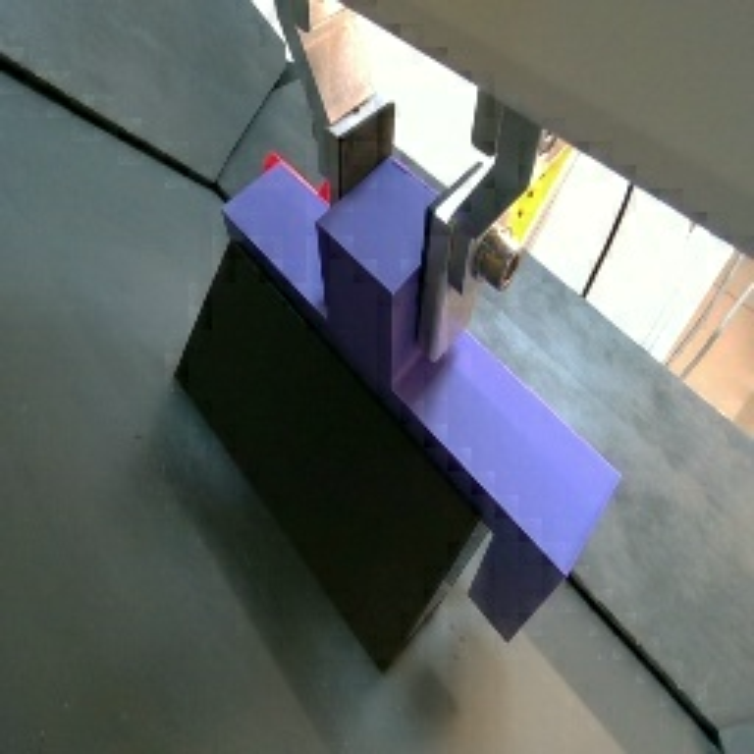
[request] Determine whether the dark fixture is narrower than 0.09m.
(a) No (b) Yes
[reply] b
